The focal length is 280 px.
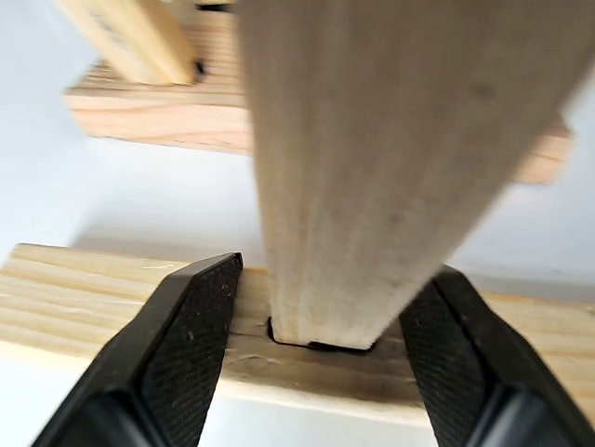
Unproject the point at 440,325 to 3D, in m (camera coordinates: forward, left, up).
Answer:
(0.063, -0.030, -0.019)

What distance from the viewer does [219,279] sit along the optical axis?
0.265 feet

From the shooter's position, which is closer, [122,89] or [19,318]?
[19,318]

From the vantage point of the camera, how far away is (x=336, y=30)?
0.029m

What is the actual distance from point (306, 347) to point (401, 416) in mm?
31

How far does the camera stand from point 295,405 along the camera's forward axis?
0.079m

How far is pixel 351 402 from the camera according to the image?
7.6 cm

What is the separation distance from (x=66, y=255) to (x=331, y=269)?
0.356 ft

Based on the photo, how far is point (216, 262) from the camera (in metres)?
0.083

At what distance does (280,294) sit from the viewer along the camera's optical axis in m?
0.066

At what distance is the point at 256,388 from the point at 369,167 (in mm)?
70

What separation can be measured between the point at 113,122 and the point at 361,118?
182mm

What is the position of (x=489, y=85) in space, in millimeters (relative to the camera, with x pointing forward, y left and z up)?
(29, -19, 16)

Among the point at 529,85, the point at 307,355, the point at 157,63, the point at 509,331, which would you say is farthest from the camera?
the point at 157,63

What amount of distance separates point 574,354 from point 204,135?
0.600ft

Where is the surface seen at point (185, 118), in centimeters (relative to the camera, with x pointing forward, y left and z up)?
(15.2, 6.5, 6.6)

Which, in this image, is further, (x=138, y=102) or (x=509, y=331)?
(x=138, y=102)

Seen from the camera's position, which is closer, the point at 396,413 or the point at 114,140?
the point at 396,413

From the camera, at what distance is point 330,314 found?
7.0 cm

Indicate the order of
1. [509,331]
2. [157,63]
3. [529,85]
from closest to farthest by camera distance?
[529,85], [509,331], [157,63]

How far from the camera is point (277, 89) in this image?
0.032 meters

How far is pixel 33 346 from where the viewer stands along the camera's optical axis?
0.306 feet
